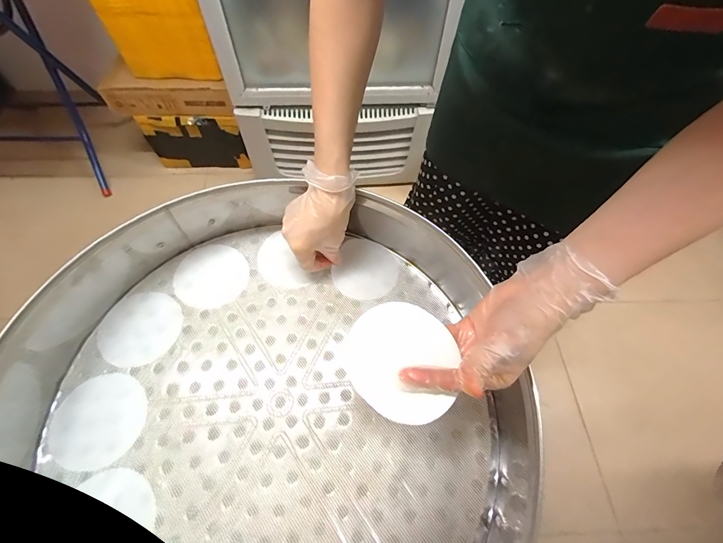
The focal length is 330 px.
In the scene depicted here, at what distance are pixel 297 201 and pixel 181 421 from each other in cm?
28.5

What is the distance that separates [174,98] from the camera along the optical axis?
3.559 feet

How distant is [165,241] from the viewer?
439mm

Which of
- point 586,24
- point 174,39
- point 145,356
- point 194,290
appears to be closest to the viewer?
point 586,24

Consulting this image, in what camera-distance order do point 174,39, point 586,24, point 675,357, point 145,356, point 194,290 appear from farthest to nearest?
point 675,357, point 174,39, point 194,290, point 145,356, point 586,24

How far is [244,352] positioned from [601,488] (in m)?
1.064

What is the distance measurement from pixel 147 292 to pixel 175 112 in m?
0.939

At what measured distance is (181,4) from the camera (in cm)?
90.0

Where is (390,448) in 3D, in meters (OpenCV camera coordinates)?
(0.032, 0.193, 0.365)

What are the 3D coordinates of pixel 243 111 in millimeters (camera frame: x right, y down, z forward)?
(-360, -487, 1018)

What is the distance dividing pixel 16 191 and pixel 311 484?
1.644 meters

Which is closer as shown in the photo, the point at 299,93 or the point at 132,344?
the point at 132,344

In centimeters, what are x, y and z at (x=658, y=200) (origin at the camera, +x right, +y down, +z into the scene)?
(22.7, -5.4, 25.5)

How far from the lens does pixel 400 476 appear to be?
0.352 m

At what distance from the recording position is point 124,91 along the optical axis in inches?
41.00

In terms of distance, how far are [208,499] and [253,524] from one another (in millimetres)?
53

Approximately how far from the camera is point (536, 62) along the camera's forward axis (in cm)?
39.1

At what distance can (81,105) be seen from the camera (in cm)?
127.8

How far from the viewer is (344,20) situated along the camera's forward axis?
0.319 m

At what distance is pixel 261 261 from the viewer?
470 mm

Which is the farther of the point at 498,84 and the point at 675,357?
the point at 675,357

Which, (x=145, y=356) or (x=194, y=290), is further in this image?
(x=194, y=290)

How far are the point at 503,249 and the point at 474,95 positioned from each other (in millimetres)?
288
